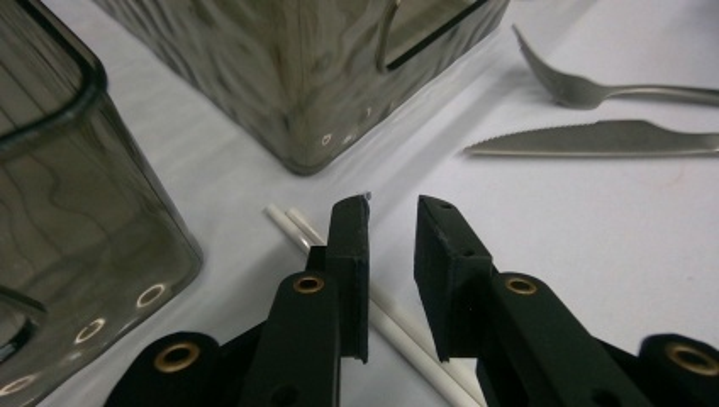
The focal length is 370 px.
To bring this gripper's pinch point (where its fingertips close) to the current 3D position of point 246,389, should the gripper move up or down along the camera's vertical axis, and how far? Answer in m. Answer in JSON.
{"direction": "down", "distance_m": 0.017}

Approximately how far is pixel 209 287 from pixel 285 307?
2.80 inches

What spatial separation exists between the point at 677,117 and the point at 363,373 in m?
0.198

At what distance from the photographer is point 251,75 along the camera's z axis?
0.372 feet

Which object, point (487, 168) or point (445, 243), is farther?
point (487, 168)

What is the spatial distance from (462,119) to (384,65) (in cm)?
5.9

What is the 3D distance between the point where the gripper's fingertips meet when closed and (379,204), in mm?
31

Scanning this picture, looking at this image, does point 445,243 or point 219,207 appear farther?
point 219,207

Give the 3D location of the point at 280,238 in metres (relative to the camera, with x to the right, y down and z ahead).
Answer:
(-0.029, 0.012, 0.133)

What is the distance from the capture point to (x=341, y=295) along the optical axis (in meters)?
0.076

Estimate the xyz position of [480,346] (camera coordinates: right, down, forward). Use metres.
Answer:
(0.024, 0.029, 0.074)

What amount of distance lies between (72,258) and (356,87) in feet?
0.297

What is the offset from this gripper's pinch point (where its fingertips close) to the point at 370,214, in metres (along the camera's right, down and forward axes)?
(-0.005, -0.003, 0.027)

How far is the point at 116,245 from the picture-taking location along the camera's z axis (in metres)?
0.084

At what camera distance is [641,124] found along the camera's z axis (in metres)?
0.175

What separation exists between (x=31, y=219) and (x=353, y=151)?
0.356 ft

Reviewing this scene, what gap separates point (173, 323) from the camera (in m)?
0.116

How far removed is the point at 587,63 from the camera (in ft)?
0.647

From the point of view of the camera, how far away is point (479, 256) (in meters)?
0.073

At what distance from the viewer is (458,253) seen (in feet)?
0.243

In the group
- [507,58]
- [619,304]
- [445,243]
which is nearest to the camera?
[445,243]

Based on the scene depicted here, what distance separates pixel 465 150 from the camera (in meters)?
0.159

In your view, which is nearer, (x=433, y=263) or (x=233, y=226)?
(x=433, y=263)

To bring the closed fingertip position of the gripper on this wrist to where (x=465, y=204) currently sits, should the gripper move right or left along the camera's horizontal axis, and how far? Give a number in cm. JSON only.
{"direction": "right", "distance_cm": 3.3}

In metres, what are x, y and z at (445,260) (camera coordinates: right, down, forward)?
(0.018, 0.012, 0.077)

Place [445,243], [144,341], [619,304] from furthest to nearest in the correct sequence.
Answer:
[619,304] > [144,341] > [445,243]

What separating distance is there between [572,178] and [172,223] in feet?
0.510
